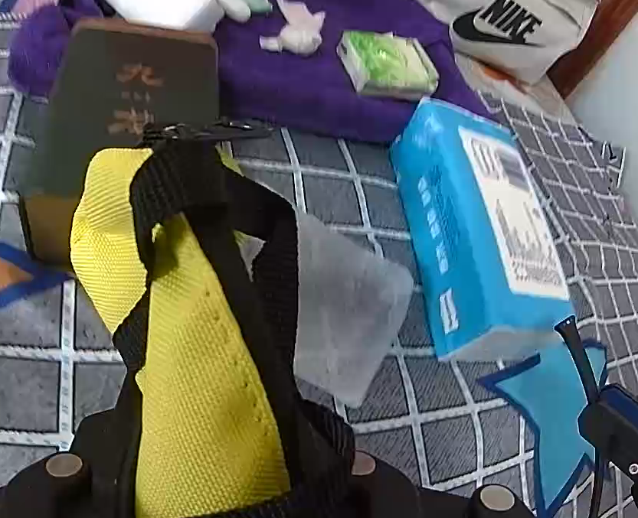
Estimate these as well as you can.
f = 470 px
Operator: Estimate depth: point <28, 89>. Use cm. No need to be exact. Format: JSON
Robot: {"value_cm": 22}
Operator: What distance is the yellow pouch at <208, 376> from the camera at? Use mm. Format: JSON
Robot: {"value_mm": 77}
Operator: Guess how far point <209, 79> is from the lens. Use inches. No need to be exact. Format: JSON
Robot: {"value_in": 8}
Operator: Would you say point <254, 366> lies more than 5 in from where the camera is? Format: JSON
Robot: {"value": false}
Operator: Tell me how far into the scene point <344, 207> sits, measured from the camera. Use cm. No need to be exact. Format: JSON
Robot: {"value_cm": 29}
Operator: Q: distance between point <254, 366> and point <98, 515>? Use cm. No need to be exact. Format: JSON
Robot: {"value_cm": 4}
